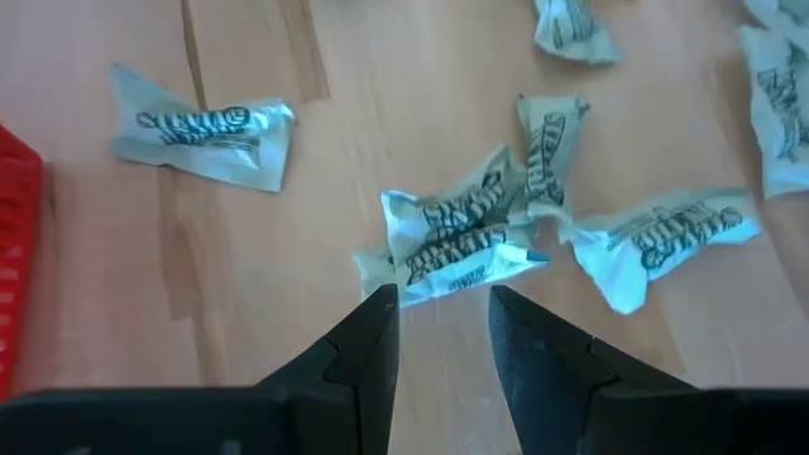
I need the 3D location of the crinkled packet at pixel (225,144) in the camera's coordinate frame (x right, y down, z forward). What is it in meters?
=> (-0.061, -0.029, 0.136)
